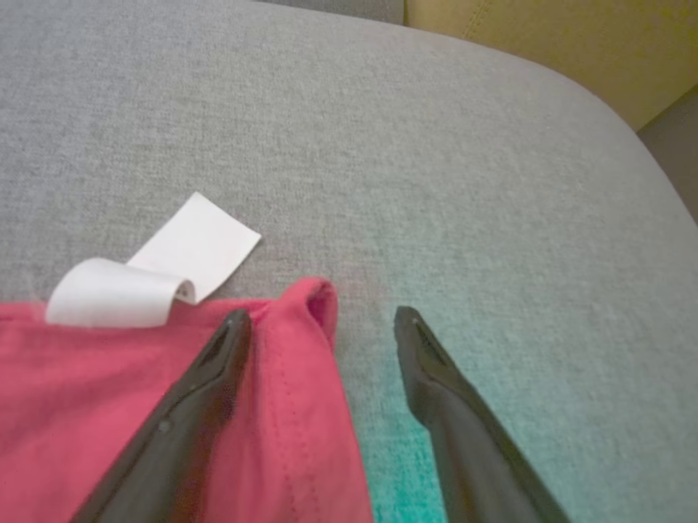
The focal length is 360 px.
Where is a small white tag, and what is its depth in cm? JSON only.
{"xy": [155, 279], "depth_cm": 8.8}
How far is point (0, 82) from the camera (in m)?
0.121
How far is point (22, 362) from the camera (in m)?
0.081
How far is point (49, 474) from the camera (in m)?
0.074
